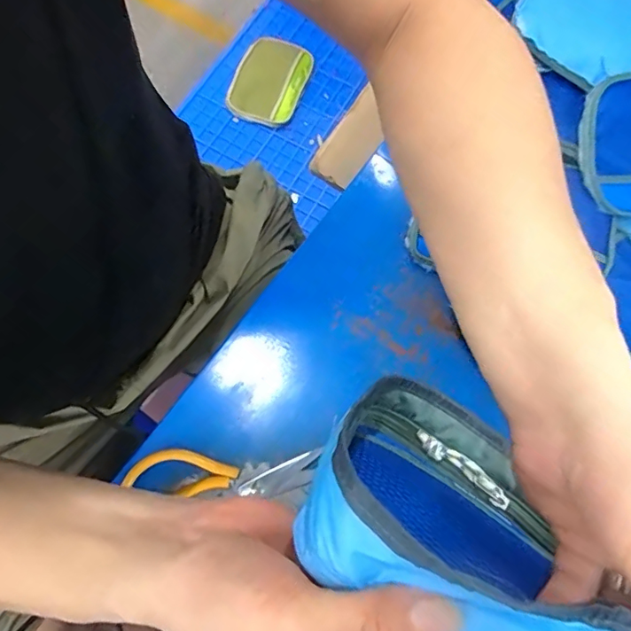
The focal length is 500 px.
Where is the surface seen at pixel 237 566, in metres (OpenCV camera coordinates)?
(-0.032, 0.104, 0.207)

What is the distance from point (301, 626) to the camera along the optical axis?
7.52 inches

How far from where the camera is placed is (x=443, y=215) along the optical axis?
0.24 m

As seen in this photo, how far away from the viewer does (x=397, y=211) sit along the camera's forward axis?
1.816 ft

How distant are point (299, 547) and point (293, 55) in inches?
39.15

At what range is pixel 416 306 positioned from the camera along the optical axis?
52.9 cm

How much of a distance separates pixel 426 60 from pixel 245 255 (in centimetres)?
32.4

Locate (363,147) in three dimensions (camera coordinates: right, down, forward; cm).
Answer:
(5.7, -19.8, 59.0)

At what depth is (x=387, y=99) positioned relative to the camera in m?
0.28

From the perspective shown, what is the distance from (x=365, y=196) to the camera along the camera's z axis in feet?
1.89

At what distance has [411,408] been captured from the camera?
0.32 m

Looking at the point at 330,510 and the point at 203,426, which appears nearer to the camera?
the point at 330,510

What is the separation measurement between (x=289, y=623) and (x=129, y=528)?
0.09 metres

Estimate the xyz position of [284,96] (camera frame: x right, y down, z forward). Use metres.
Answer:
(-0.059, -0.425, 0.971)

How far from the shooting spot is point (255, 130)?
96.3 centimetres

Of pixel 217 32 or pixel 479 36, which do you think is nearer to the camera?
pixel 479 36

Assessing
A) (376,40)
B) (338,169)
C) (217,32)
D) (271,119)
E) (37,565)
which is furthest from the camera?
(217,32)

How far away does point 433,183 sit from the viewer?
24.5 centimetres

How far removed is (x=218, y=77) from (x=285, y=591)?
100.9cm

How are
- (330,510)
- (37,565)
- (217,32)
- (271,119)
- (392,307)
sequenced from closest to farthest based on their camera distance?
1. (330,510)
2. (37,565)
3. (392,307)
4. (271,119)
5. (217,32)

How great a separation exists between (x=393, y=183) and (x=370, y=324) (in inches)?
6.52

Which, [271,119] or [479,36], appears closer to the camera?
[479,36]

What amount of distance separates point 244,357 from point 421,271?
0.21 meters
